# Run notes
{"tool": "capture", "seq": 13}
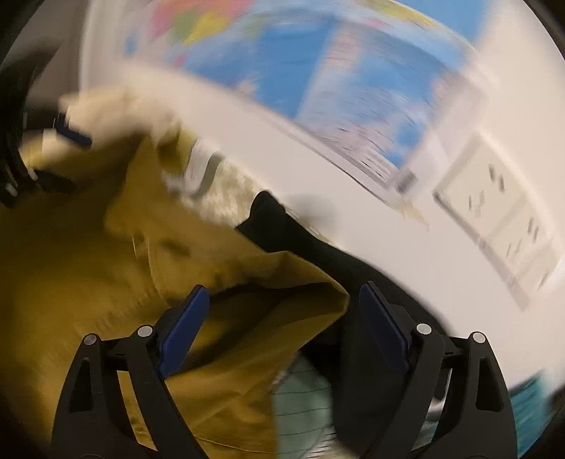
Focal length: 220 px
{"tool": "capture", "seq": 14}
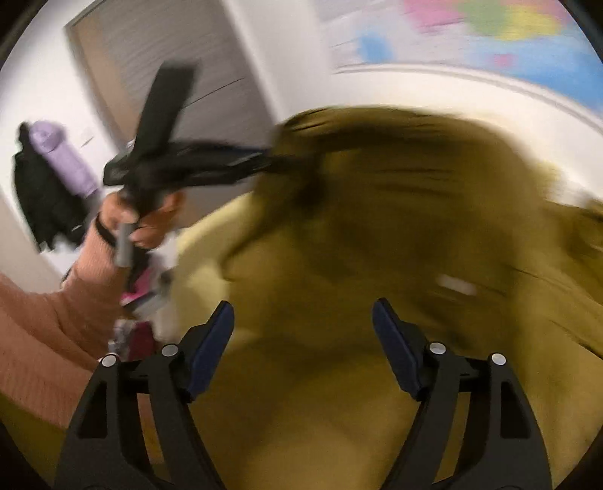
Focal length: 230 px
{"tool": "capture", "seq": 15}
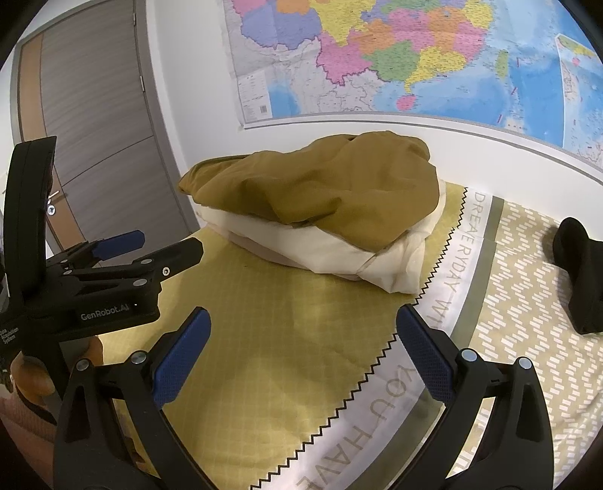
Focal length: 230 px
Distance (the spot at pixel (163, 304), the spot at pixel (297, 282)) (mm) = 196
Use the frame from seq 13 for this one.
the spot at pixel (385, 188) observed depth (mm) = 215
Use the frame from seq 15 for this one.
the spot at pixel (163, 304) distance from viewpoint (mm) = 280
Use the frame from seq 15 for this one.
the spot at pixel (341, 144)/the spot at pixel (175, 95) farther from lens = spot at pixel (175, 95)
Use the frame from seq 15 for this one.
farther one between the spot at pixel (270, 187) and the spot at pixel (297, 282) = spot at pixel (297, 282)
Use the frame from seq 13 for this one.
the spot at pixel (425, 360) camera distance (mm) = 50
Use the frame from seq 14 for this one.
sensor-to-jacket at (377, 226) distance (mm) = 214
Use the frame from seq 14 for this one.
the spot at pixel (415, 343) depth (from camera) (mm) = 75
